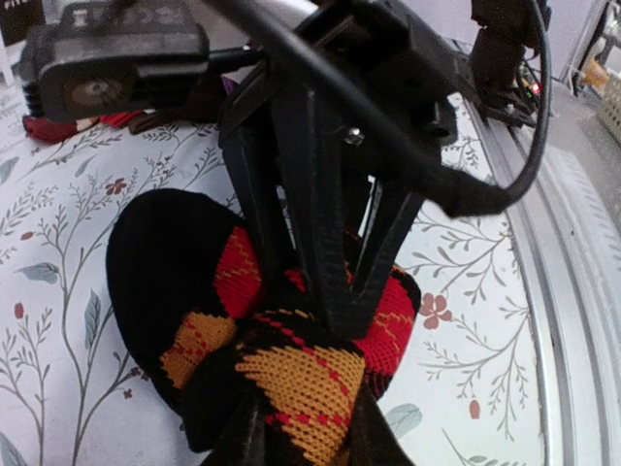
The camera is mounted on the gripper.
3D distance between the surface at (x=126, y=266) and the surface at (x=425, y=324): 12.1 centimeters
farthest of the surface at (x=256, y=280) and the surface at (x=135, y=21): the surface at (x=256, y=280)
the surface at (x=126, y=266) depth estimate: 9.1 centimeters
